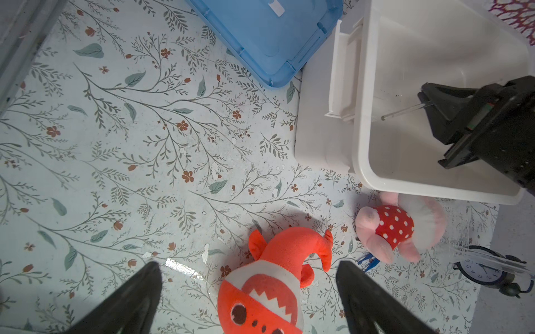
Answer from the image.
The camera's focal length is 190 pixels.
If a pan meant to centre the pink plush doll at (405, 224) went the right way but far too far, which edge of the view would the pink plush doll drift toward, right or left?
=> left
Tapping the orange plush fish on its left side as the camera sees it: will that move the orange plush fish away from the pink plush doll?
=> no
